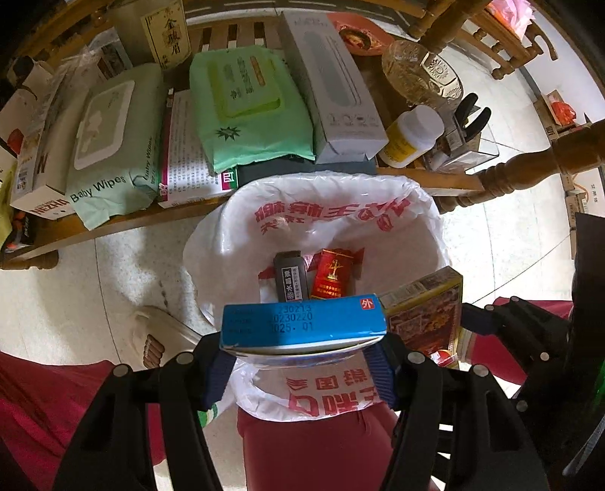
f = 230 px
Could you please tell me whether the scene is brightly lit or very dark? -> Brightly lit
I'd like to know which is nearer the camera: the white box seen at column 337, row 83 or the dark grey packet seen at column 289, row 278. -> The nearer one is the white box.
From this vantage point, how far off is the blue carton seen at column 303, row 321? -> Its depth is about 7.9 cm.
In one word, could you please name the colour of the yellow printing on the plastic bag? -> Red
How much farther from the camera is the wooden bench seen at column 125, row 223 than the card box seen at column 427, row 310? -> It's 8.6 cm deeper.
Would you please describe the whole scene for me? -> A black gripper holds a small box above an open plastic bag that has a few small packages inside. Behind it, a wooden surface is crowded with wipes, boxes, a bottle and other household items. The floor is pale tile, and turned wooden furniture parts are visible at the upper right.
